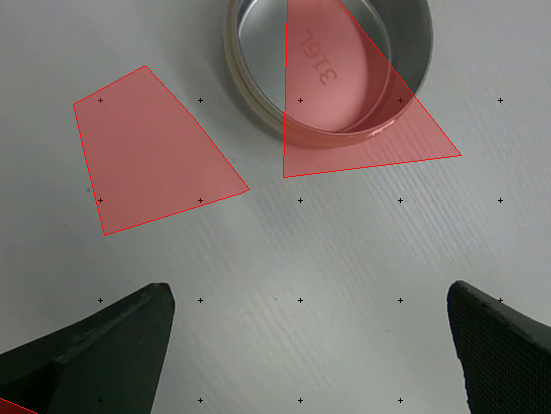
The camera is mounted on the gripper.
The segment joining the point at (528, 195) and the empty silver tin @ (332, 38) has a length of 17.8 cm.
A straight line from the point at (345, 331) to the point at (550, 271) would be 16.3 cm long.
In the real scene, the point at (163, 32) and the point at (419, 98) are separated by 16.7 cm, point to point.
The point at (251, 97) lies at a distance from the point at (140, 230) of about 10.4 cm.
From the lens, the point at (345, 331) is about 31.3 cm away.
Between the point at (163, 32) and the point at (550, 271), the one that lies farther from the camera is the point at (550, 271).
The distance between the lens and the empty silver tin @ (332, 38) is 30.3 cm.
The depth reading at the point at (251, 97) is 25.9 cm.
